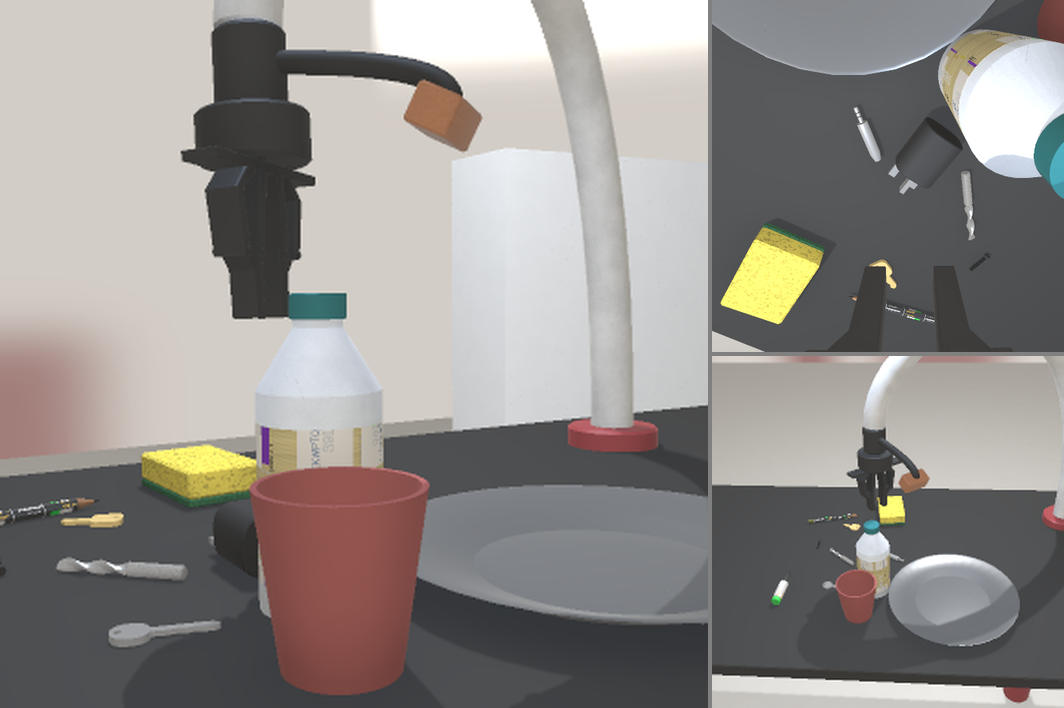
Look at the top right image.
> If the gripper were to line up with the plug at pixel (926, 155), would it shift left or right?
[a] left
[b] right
b
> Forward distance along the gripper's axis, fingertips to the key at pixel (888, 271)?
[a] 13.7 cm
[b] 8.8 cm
a
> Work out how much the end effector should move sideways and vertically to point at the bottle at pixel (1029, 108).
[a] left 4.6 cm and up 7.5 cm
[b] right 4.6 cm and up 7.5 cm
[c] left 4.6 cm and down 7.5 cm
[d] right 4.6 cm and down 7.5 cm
b
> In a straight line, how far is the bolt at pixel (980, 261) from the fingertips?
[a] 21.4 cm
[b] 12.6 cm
a
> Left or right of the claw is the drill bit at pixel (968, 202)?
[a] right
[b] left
a
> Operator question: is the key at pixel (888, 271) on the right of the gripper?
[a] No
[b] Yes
a
